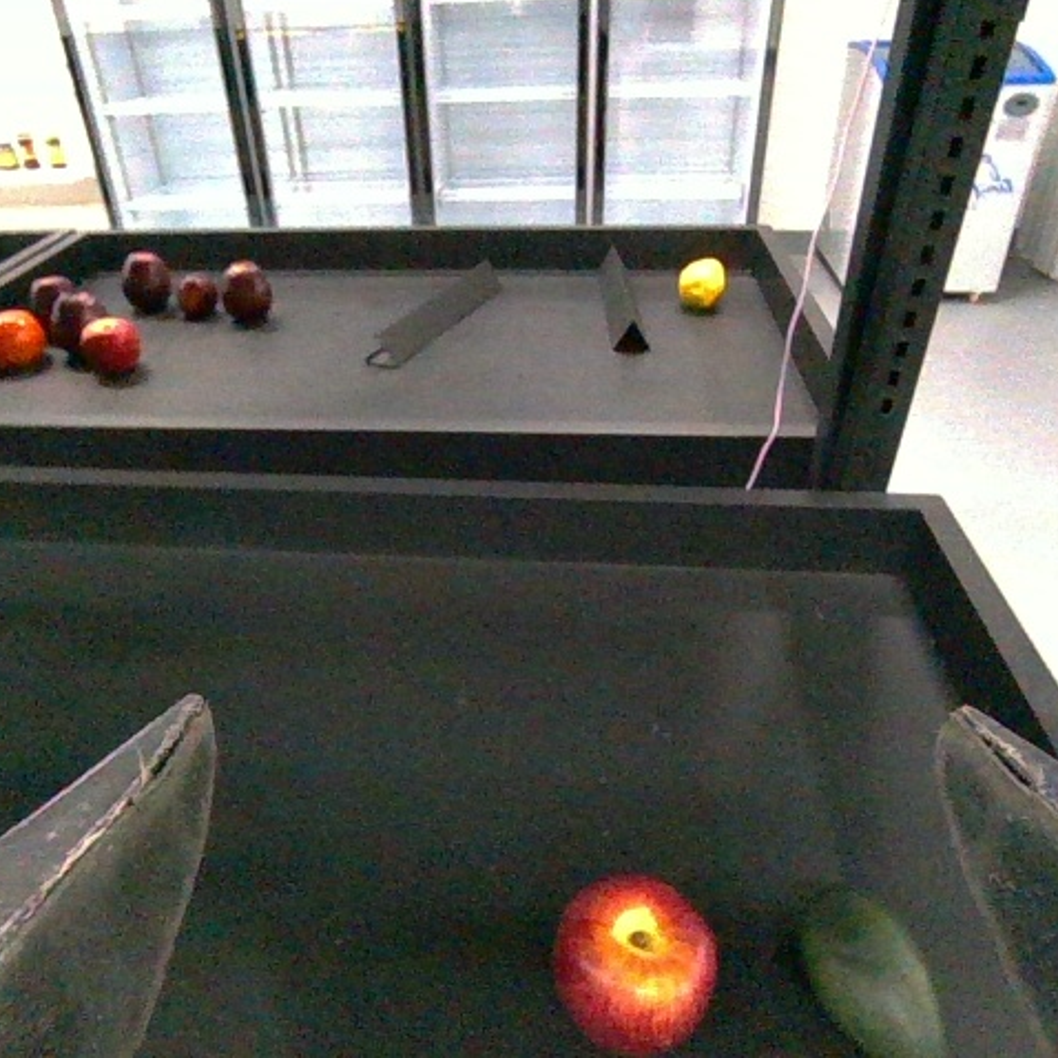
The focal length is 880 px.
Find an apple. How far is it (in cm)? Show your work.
Pixel: (634, 966)
Endpoints: (556, 945), (713, 984)
Size in pixels = sqrt((713 - 556)^2 + (984 - 945)^2) = 162 px
Real size: about 7.7 cm
Depth = focal length * real size / size in pixels = 880 * 7.7 / 162 = 41.8 cm
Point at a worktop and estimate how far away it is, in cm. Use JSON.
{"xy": [459, 729], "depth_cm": 63.7}
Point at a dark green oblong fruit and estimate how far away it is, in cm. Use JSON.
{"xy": [866, 970], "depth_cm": 43.2}
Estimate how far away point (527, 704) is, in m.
0.656
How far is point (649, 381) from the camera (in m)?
1.117
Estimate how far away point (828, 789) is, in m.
0.586
